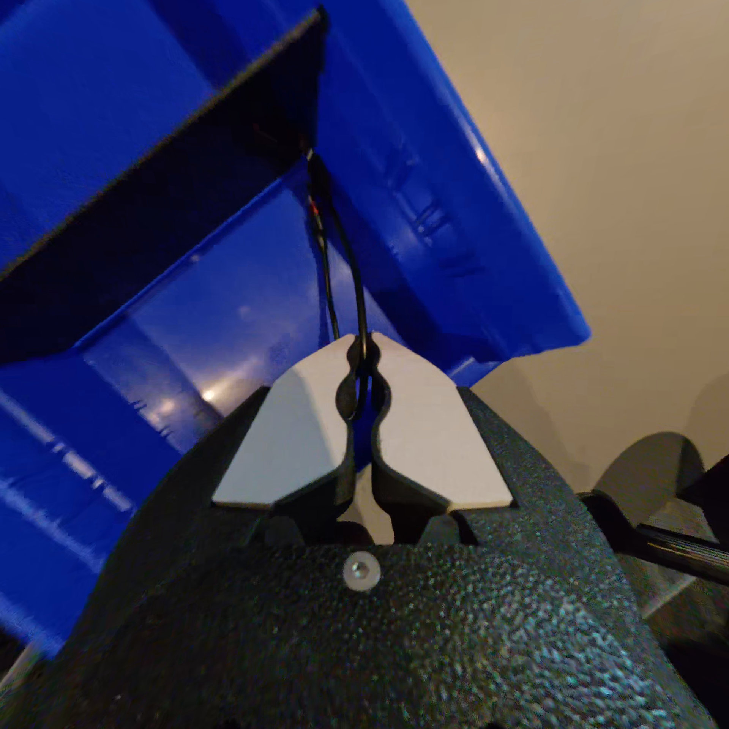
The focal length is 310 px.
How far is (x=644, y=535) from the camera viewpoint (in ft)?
0.87

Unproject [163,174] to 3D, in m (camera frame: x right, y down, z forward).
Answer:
(-0.069, -0.065, 0.105)

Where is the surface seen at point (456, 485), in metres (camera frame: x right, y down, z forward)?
(0.020, 0.027, 0.068)

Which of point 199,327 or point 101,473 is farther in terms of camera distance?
point 199,327

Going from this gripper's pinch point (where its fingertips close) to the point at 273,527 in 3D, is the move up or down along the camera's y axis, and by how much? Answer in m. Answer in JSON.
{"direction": "down", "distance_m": 0.041}

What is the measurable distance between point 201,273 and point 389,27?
0.15 metres

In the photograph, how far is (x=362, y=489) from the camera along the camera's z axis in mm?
221

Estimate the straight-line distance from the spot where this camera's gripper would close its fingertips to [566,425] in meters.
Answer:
0.18

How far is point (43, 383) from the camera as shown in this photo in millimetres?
153

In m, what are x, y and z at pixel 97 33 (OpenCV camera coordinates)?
(-0.135, -0.168, 0.155)

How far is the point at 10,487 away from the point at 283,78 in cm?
18.4

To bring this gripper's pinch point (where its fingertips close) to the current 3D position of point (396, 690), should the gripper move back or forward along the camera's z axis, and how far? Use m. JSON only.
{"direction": "back", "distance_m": 0.105}

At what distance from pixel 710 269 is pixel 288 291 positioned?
29.4 cm

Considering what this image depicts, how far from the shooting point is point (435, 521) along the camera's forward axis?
0.06 m

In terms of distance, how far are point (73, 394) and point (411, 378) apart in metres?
0.18

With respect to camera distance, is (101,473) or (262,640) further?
(101,473)

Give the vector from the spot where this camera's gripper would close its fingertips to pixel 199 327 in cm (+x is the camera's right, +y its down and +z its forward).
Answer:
(-10.0, -1.3, 4.2)

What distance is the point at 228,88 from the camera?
0.301 feet

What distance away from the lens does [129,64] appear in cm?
15.9

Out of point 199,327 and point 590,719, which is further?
point 199,327

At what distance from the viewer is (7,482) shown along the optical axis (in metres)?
0.12

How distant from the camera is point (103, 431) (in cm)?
16.4

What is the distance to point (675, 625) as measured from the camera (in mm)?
1266

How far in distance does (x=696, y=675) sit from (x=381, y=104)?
0.46 m

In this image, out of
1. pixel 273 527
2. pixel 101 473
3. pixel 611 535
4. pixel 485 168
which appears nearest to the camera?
pixel 273 527

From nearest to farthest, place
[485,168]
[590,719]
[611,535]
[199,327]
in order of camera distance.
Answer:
1. [590,719]
2. [485,168]
3. [199,327]
4. [611,535]

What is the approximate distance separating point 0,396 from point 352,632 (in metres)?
0.18
